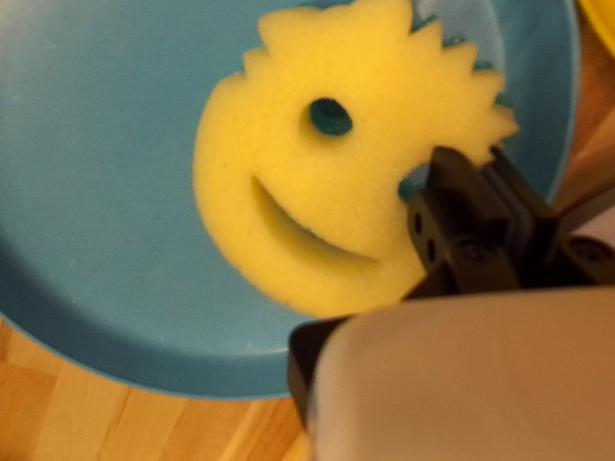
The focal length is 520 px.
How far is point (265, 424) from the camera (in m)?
0.30
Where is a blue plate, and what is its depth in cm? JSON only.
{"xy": [69, 36], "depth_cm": 19.2}
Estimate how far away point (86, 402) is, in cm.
29.4
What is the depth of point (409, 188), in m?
0.16
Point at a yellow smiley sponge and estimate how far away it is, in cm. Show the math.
Position in the image: (352, 95)
Edges: (251, 283), (419, 28)
Span in the image = sqrt((419 - 251)^2 + (283 - 28)^2) = 305 px
Physical span: about 9.4 cm
Depth = focal length * physical span / span in the image = 520 * 9.4 / 305 = 16.0 cm
